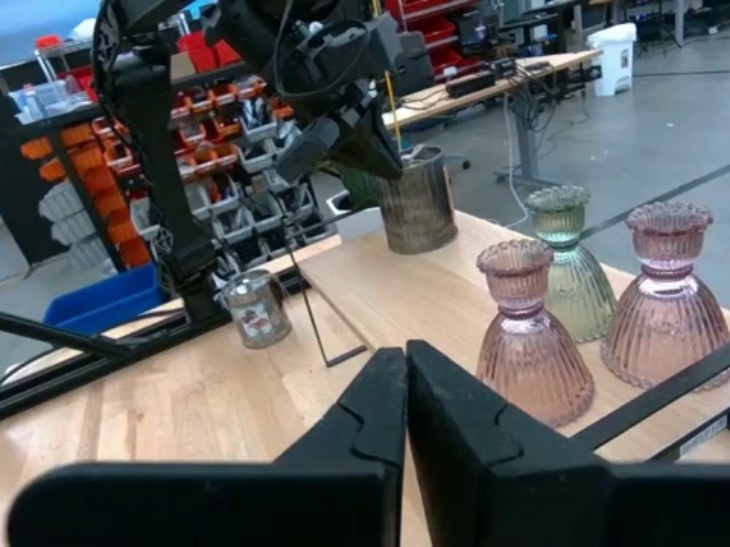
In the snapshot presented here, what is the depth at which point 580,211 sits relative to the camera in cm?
31.1

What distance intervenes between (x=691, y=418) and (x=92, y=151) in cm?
276.4

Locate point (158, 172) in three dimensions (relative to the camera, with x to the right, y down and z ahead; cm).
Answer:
(-27.8, -13.6, 66.0)

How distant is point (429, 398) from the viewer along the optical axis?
0.080 metres

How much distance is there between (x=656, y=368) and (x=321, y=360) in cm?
43.3

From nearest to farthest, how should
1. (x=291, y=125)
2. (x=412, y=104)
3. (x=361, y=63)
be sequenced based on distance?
(x=361, y=63)
(x=291, y=125)
(x=412, y=104)

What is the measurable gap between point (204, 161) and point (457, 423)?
8.036 ft

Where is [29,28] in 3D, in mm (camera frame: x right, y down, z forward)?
(-2782, -2037, 4018)

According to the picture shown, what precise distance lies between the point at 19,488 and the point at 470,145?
4.211 metres

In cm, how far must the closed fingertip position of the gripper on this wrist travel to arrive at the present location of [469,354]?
24.8

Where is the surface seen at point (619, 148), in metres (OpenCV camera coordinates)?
(1.737, -0.856, 3.396)

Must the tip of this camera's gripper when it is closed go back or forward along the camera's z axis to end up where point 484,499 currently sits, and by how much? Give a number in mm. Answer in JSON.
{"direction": "back", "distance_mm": 51}

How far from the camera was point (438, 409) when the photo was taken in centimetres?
7.5

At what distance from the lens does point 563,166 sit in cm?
334.7

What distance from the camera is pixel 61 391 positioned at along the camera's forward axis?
2.391 feet

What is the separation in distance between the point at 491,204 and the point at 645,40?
3.843 m

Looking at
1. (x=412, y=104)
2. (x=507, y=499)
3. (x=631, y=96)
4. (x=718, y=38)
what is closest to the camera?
(x=507, y=499)

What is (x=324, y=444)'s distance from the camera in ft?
0.202

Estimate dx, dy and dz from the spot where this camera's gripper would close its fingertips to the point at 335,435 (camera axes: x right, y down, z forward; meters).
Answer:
(-0.012, 0.002, -0.045)

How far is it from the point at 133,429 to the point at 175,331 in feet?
0.640

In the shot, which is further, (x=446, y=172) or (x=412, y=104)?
(x=412, y=104)

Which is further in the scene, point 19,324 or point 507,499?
point 19,324

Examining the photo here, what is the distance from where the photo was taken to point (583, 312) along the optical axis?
331mm

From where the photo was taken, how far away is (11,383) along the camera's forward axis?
2.478 ft

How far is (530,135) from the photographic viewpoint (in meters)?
3.108

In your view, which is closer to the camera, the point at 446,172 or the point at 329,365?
the point at 446,172

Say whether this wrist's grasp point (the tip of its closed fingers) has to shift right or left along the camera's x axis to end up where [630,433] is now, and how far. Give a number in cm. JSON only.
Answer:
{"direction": "right", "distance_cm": 12.7}
